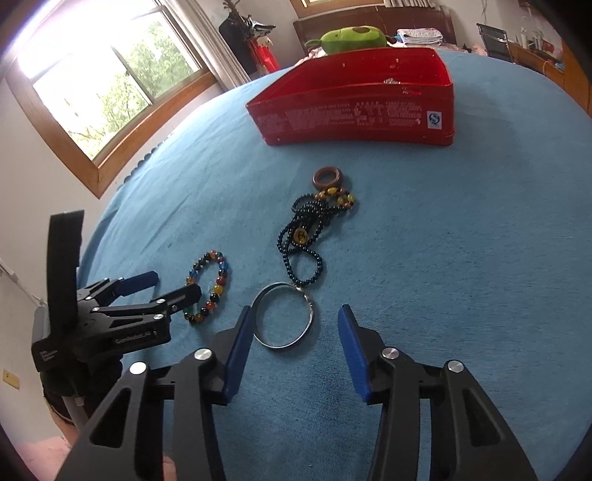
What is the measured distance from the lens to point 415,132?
0.605 feet

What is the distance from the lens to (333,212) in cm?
18.3

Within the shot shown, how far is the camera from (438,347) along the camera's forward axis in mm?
108

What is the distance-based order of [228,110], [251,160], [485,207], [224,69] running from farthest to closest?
1. [224,69]
2. [228,110]
3. [251,160]
4. [485,207]

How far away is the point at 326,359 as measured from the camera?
0.132 meters

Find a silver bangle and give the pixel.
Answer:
(283, 315)

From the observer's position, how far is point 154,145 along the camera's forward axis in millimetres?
1263

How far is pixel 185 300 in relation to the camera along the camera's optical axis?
0.175 metres

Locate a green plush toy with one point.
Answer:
[352, 37]

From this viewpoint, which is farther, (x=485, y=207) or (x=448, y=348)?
(x=485, y=207)

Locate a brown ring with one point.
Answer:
(328, 178)

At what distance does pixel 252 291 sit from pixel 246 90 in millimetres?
738

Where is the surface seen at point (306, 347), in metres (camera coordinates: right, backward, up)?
(0.007, -0.141, -0.063)

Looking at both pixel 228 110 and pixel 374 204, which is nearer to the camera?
pixel 374 204

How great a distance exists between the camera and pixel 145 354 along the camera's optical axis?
188mm

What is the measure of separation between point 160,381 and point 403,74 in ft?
1.589

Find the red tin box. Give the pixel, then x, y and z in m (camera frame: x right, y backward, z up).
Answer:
[355,111], at (0.062, -0.196, 0.146)

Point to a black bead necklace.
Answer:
[307,229]

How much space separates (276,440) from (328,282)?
4.66 inches

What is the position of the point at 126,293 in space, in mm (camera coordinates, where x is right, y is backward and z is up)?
(-187, -198, -45)

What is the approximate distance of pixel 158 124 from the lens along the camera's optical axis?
49.20 inches
